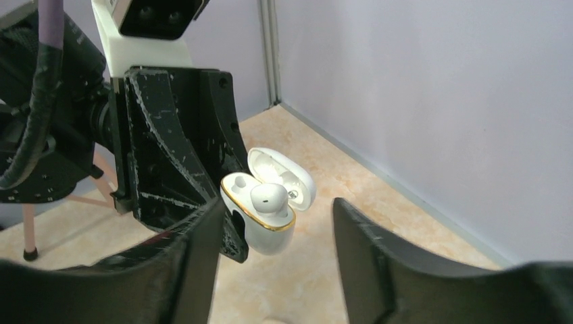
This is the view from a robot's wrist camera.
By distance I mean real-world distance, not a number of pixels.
**Question:** how far between the point at 543,54 and the point at 203,170
Answer in a sentence.
**Answer:** It's about 42.1 centimetres.

**Question:** Depth of the point at 492,158 from the viewer? Tell me briefly.
**Answer:** 45.1 centimetres from the camera.

**Question:** The point at 419,96 or the point at 380,110: which one is nearer the camera? Answer in a sentence.
**Answer:** The nearer one is the point at 419,96.

**Question:** What depth would a depth sensor at the camera report for the point at 543,54? Answer in a sentence.
**Answer:** I'd say 34.7 centimetres.

**Question:** camera to the point at 82,209 distance pls
Tell me briefly.
**Answer:** Roughly 60.6 centimetres.

**Question:** Which is the closer of the two, the point at 203,170 or the point at 218,46? Answer in a sentence.
**Answer:** I'd say the point at 203,170.

**Question:** How long would a straight line from the point at 380,110 to the point at 419,96 be? Tell me briefly.
**Answer:** 9.7 centimetres

